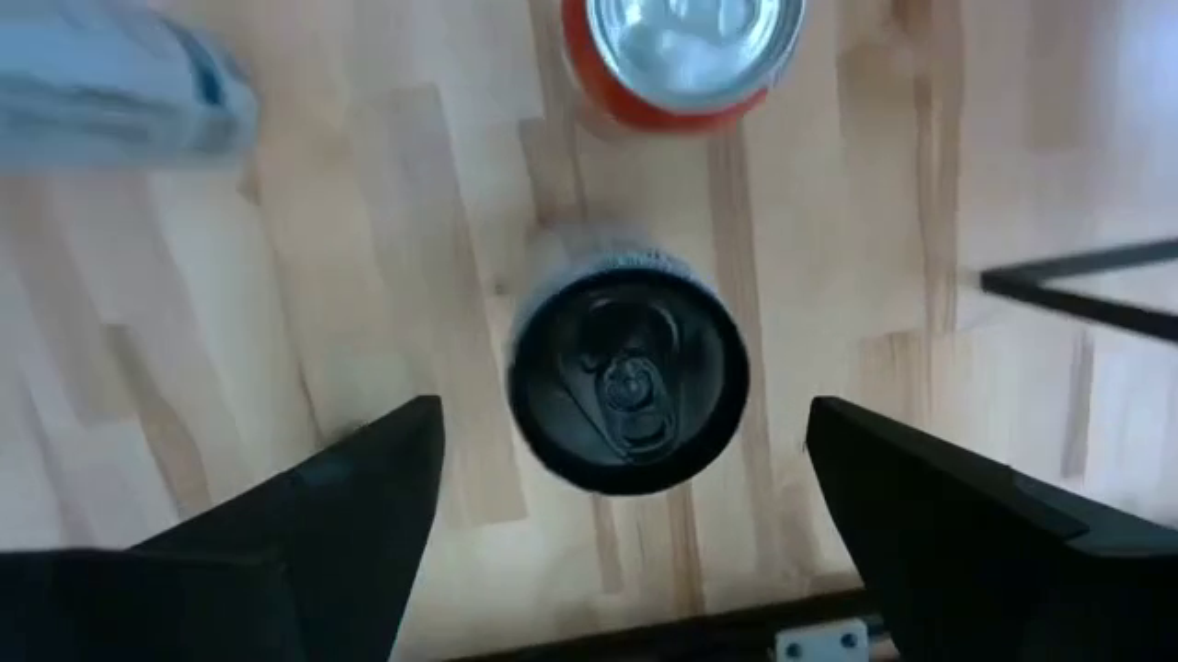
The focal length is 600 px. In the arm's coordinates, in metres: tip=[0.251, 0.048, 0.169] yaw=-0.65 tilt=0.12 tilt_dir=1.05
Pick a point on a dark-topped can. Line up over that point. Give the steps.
Dark-topped can: pixel (628, 383)
Spot straight below the gripper: (634, 380)
Offset right in the picture: about -0.002 m
Offset up in the picture: about -0.001 m
Picture right, in the arm's axes = (cos(yaw), sin(yaw)) = (cos(-0.65), sin(-0.65)) = (0.796, -0.605)
Picture up, in the arm's axes = (-sin(yaw), cos(yaw)) = (0.605, 0.796)
Move = offset right * picture right + offset up * picture up = -0.002 * (0.796, -0.605) + (-0.001) * (0.605, 0.796) = (-0.002, 0.000) m
New position = tip + move = (0.251, 0.048) + (-0.002, 0.000) = (0.249, 0.048) m
Distance to move = sqrt((-0.002)^2 + 0.000^2) = 0.002 m
Lined up to begin with (within 0.02 m)? 0.002 < 0.02, so yes
